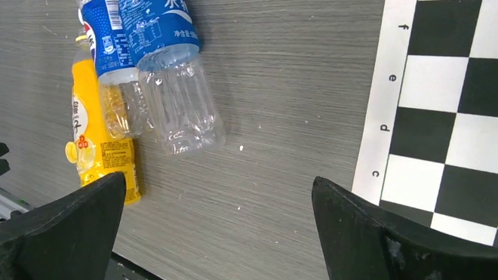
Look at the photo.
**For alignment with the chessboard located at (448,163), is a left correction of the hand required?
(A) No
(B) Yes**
A

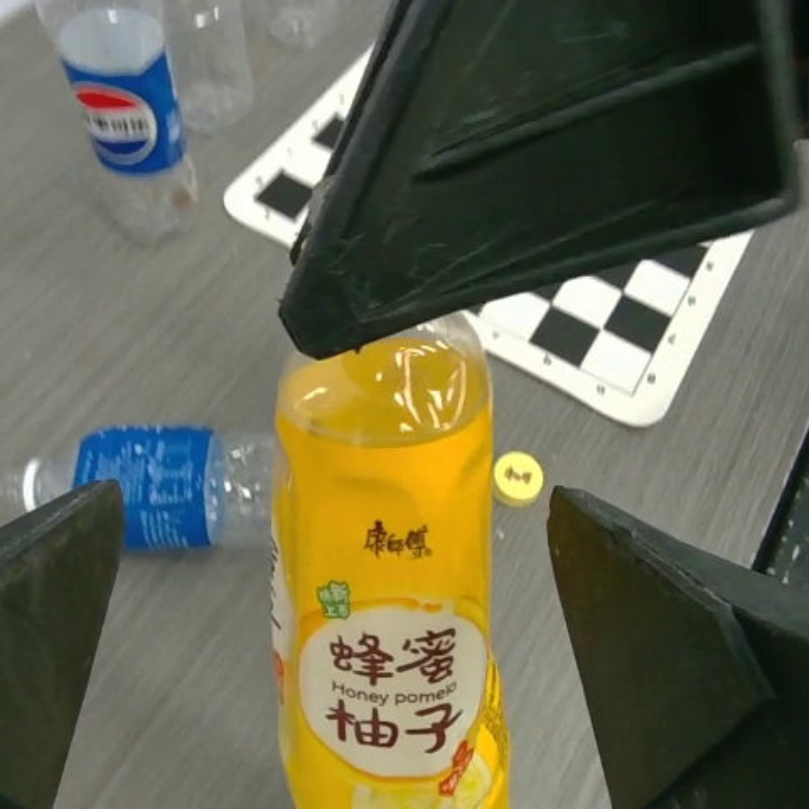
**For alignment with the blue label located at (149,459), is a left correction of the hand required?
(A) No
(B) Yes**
B

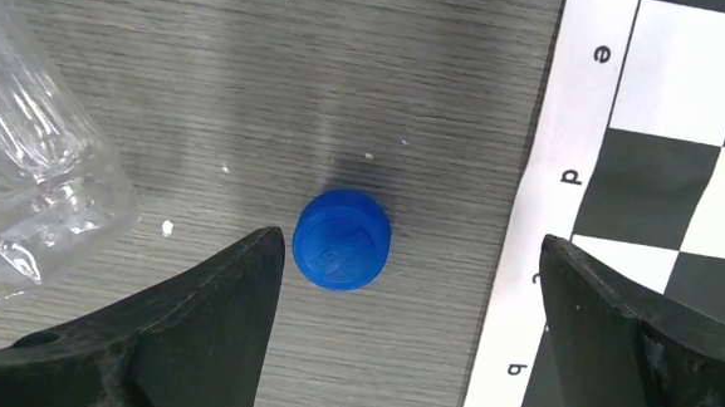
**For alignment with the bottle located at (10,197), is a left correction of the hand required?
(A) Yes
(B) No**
A

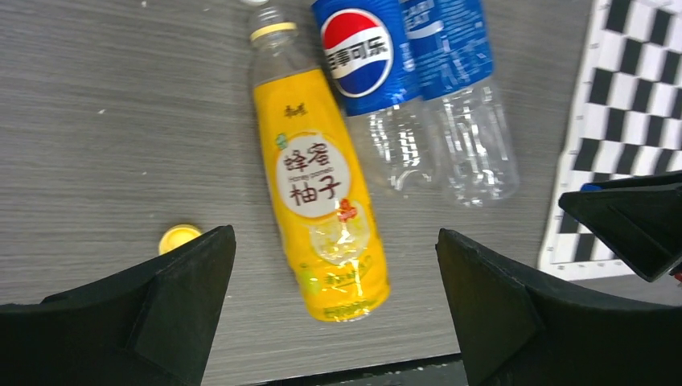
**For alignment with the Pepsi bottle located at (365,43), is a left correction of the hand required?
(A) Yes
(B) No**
B

